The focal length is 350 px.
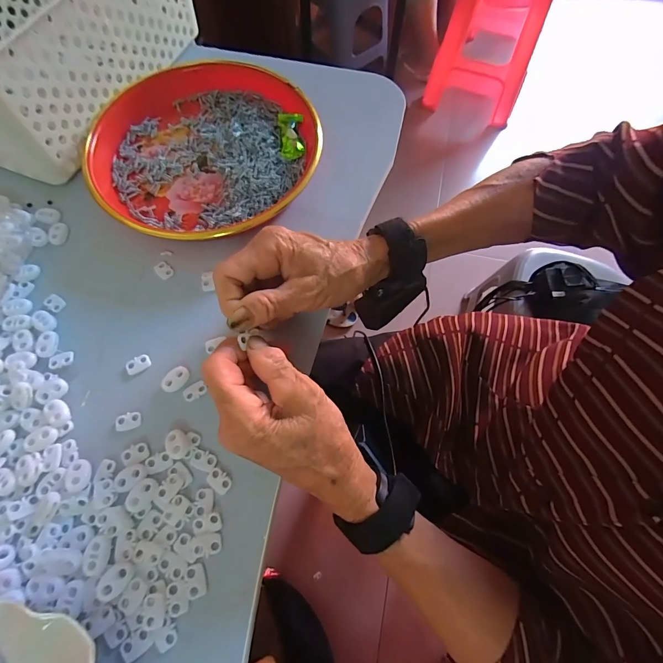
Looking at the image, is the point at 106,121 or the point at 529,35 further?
the point at 529,35

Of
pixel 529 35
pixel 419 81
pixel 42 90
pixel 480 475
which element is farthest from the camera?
pixel 419 81

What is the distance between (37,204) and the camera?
34.0cm

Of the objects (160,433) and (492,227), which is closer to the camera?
(160,433)

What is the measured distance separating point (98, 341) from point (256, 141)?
9.32 inches

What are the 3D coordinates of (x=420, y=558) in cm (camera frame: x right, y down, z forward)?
(5.7, 14.4, 22.1)

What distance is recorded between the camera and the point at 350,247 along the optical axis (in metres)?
0.257

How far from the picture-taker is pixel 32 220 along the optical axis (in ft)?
1.061

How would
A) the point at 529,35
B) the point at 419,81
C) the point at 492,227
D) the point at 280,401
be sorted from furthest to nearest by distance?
the point at 419,81
the point at 529,35
the point at 492,227
the point at 280,401

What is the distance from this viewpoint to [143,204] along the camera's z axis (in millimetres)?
331

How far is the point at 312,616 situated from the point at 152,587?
79.1 cm

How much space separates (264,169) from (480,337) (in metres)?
0.296

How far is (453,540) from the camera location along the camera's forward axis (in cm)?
25.2

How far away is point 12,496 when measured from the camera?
23.6cm

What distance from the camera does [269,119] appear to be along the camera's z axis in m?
0.364

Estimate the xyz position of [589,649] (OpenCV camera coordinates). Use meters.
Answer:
(0.154, 0.189, 0.207)

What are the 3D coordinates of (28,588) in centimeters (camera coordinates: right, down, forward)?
(-18.6, 15.7, 21.3)

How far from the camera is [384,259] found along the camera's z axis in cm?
26.4

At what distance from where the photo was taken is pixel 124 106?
35.3 centimetres

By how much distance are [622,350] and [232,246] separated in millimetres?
303

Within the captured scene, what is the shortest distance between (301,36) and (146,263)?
1732 mm

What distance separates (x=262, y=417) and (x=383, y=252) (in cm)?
14.8
